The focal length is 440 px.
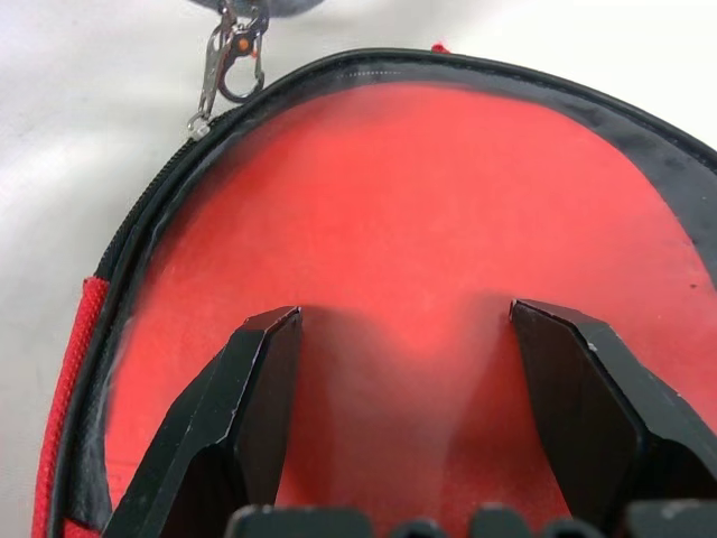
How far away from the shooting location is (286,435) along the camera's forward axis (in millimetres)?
83

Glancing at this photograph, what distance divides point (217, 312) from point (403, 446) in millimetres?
51

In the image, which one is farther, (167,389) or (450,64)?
(450,64)

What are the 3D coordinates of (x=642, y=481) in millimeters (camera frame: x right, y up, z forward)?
(41, -30, 62)

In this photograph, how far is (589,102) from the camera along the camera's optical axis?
0.455 ft

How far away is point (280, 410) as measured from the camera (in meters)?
0.080

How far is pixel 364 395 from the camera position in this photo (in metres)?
0.096

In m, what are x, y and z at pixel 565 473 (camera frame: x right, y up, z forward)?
(0.037, -0.036, 0.078)

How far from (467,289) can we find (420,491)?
4.6 cm

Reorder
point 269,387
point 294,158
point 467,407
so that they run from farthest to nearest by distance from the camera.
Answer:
point 294,158 → point 467,407 → point 269,387

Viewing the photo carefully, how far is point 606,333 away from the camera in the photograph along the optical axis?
0.074 metres

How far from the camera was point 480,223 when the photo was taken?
115mm

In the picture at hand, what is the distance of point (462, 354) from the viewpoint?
10.0cm

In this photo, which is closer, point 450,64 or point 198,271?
point 198,271

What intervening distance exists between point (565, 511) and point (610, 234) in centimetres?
6.9

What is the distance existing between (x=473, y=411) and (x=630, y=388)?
37 millimetres

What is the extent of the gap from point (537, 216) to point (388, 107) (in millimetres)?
54

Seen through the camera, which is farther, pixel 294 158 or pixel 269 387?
pixel 294 158

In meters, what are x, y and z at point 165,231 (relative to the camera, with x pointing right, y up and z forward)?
(-0.046, 0.010, 0.108)

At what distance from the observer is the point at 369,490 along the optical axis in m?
0.088

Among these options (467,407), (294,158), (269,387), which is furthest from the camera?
(294,158)

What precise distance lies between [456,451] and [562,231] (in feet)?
0.204

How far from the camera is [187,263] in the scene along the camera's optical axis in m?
0.105
